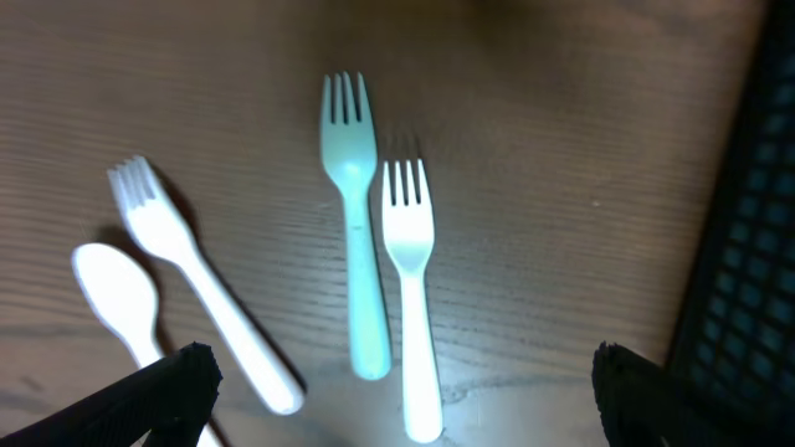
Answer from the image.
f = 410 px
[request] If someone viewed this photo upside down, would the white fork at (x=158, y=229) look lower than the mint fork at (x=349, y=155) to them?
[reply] No.
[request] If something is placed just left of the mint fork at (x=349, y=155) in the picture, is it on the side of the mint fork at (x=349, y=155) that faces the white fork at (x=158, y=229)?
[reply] Yes.
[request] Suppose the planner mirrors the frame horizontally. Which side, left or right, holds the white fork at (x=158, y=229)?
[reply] Right.
